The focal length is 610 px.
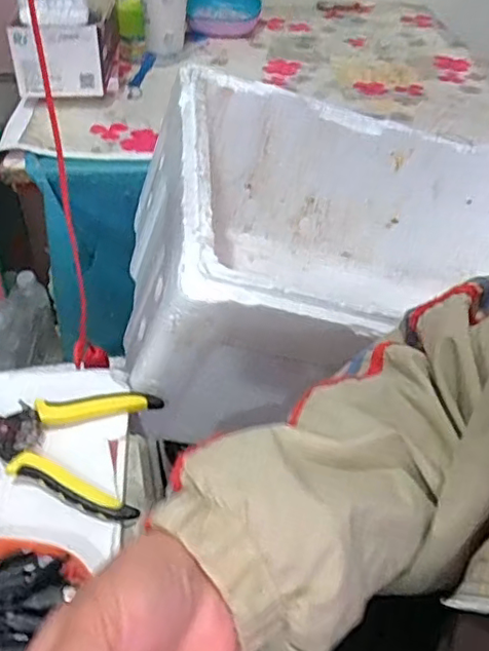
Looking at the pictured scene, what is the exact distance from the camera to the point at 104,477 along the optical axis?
0.457 metres

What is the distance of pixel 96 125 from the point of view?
80.5cm

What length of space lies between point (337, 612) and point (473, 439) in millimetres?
103

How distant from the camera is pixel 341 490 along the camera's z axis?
0.287 m

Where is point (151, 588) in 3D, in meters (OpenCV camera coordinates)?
(-0.037, 0.103, 0.236)

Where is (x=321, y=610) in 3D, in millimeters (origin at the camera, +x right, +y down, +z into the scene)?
(32, 123, 266)

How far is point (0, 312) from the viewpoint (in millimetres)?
988

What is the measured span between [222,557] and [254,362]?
0.850 ft

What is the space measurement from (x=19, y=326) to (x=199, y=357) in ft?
2.080

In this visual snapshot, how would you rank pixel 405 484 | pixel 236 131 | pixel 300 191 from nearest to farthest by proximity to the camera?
pixel 405 484 < pixel 236 131 < pixel 300 191

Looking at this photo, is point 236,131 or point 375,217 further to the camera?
point 375,217

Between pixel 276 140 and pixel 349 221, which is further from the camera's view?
pixel 349 221

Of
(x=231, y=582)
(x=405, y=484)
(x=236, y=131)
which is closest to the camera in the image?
(x=231, y=582)

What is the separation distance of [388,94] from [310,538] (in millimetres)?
786

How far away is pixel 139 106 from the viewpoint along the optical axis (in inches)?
33.42

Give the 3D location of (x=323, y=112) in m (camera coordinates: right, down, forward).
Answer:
(0.085, -0.236, 0.688)

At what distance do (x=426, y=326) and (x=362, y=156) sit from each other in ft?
1.355

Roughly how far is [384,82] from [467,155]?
260mm

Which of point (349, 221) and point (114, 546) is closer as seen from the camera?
point (114, 546)

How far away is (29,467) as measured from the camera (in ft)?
1.440

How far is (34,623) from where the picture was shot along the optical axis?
33.5 centimetres

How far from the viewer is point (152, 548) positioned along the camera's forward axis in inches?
10.02

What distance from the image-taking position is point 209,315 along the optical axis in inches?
17.81
